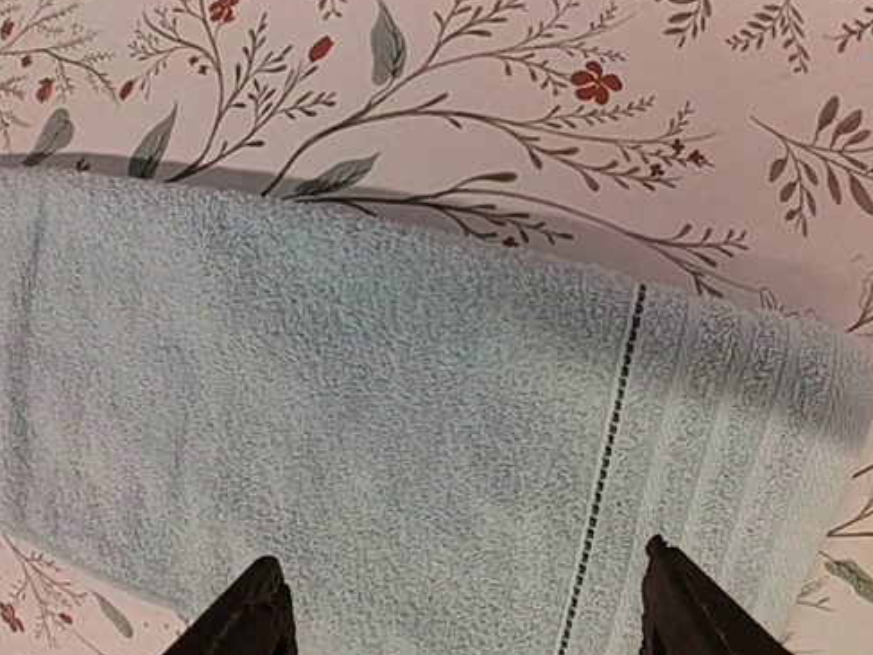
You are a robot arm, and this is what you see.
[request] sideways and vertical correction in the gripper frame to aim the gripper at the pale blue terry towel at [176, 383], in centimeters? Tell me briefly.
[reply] Move 9.7 cm to the left and 2.8 cm down.
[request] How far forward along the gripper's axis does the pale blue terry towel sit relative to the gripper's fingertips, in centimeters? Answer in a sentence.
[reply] Along the tool axis, the pale blue terry towel sits beyond the tool tip by 9.4 cm.
